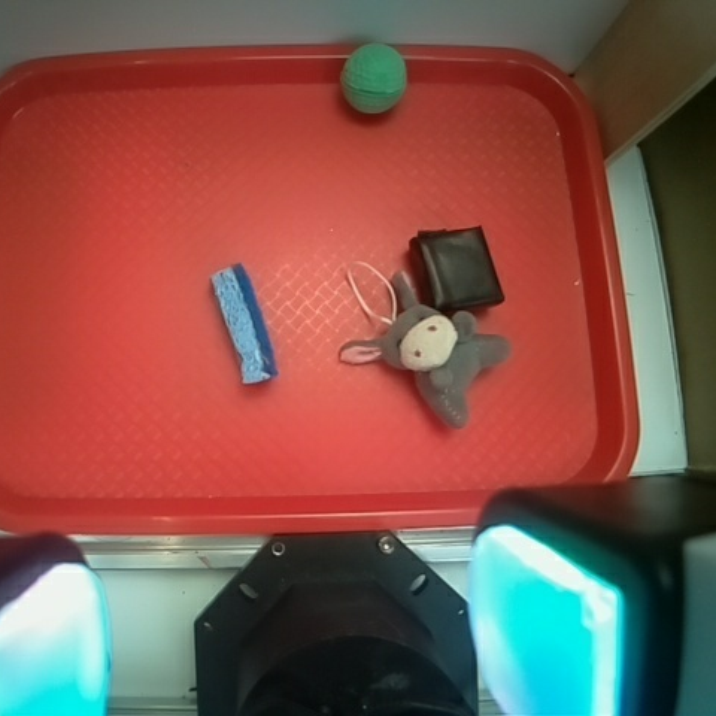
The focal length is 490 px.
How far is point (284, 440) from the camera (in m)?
0.292
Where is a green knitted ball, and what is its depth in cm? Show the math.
Pixel: (373, 78)
Edge pixels: (373, 42), (373, 114)
Span in the image = 114 - 42 = 72 px
True span ≈ 4.1 cm
Distance = focal length * true span / span in the image = 490 * 4.1 / 72 = 27.9 cm
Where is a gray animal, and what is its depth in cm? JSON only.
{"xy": [437, 345], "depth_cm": 25.8}
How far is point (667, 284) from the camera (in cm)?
30.7
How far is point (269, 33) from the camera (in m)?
0.298
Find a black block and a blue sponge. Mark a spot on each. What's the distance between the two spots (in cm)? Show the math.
Black block: at (460, 269), depth ≈ 27.4 cm
Blue sponge: at (242, 324), depth ≈ 27.2 cm
Offset in the image plane ≈ 12.6 cm
Depth offset = 27.4 - 27.2 = 0.2 cm
Distance = sqrt(offset in the image plane^2 + depth offset^2) = sqrt(12.6^2 + 0.2^2) = 12.6 cm
